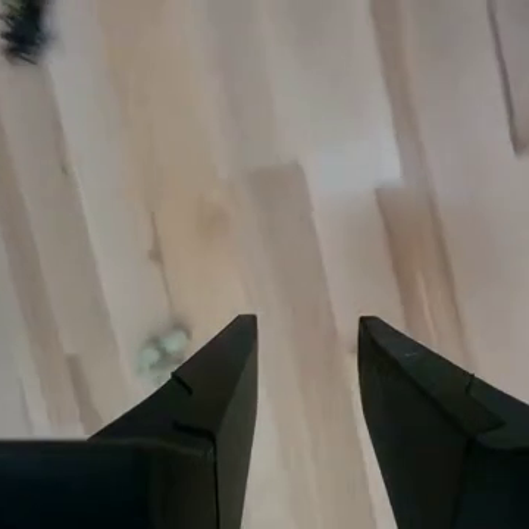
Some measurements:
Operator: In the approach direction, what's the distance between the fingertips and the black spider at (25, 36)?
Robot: About 7.8 in.
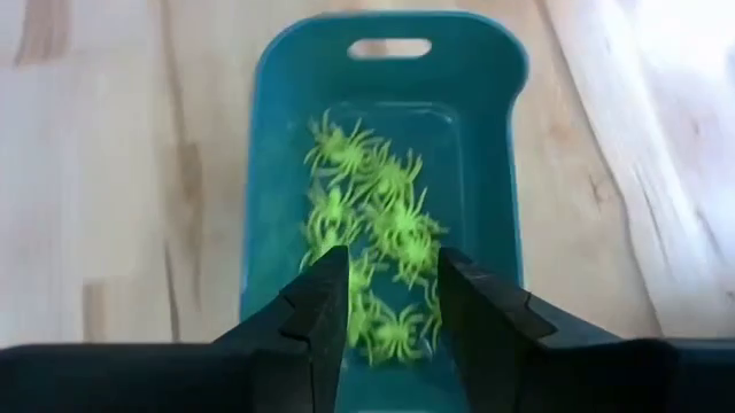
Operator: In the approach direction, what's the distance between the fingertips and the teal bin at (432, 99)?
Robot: About 3.8 in.
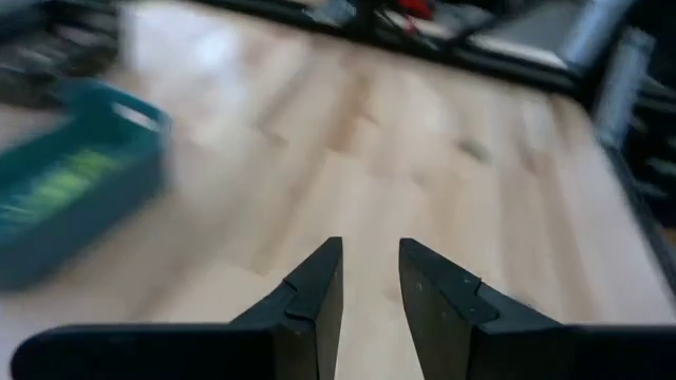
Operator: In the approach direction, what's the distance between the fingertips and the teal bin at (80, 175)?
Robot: About 6.4 in.
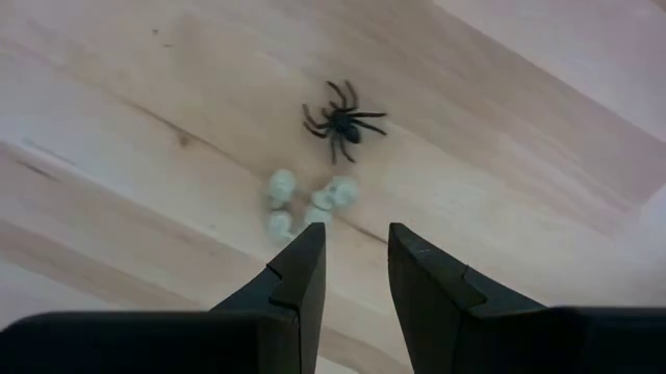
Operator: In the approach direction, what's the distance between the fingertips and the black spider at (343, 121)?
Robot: About 1.5 in.
